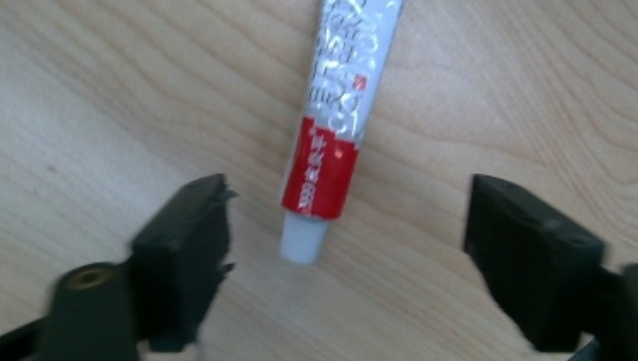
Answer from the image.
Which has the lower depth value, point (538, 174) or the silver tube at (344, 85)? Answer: silver tube at (344, 85)
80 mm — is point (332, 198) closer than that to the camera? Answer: No.
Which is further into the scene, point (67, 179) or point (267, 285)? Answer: point (267, 285)
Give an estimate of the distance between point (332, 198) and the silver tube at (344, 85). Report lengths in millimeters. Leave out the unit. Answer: 34
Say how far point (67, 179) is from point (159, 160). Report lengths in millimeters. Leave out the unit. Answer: 31
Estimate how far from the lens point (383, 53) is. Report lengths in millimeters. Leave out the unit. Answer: 107
